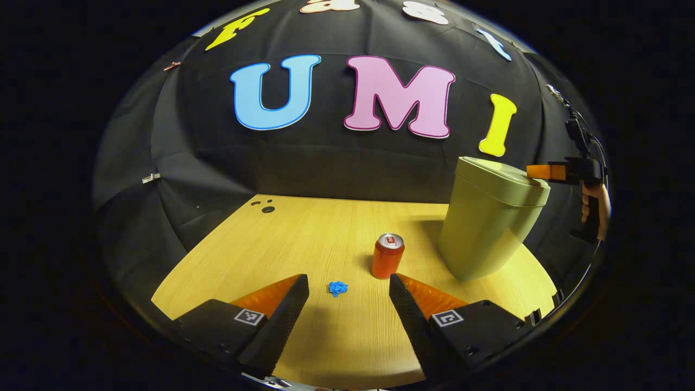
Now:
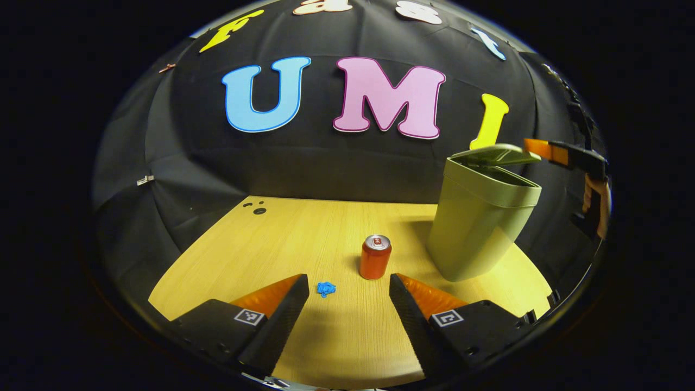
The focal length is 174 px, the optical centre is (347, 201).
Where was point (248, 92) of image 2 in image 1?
[257, 89]
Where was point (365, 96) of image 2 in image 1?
[376, 95]
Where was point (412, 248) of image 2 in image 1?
[423, 248]
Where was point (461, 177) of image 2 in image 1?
[473, 177]
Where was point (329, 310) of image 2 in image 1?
[340, 309]
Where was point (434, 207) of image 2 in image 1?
[445, 207]
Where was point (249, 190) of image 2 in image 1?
[257, 189]
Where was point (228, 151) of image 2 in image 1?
[237, 149]
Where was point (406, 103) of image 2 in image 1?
[417, 102]
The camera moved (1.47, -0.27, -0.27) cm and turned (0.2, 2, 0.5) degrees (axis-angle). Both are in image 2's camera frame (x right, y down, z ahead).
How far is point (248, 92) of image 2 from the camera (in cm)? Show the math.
Match in image 1: (257, 89)
Lens distortion: too large to triangulate
Depth: about 42.7 cm
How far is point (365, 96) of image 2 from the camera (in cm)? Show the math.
Match in image 1: (376, 95)
Lens distortion: too large to triangulate
Depth: about 46.3 cm
